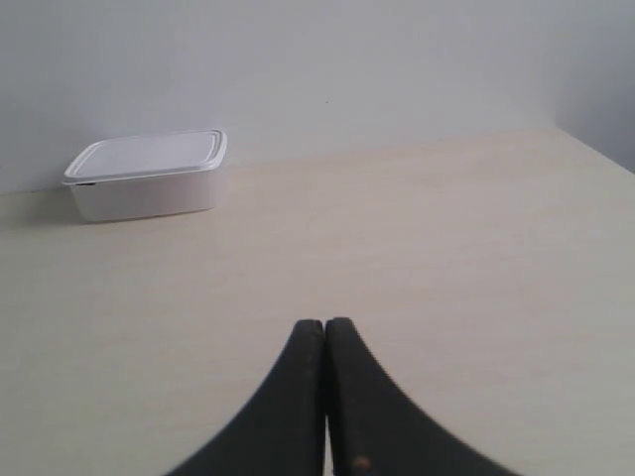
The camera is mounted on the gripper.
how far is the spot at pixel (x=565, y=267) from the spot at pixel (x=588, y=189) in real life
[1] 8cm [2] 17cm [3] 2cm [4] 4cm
[2] 17cm

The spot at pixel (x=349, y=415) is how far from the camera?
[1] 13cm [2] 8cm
[2] 8cm

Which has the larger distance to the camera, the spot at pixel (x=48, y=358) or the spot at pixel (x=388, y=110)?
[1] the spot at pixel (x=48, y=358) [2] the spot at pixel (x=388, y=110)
[2] the spot at pixel (x=388, y=110)

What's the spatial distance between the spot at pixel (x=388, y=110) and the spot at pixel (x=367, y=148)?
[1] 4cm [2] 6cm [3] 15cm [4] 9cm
[2] 6cm

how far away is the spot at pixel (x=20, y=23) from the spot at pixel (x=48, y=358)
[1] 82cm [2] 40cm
[2] 40cm

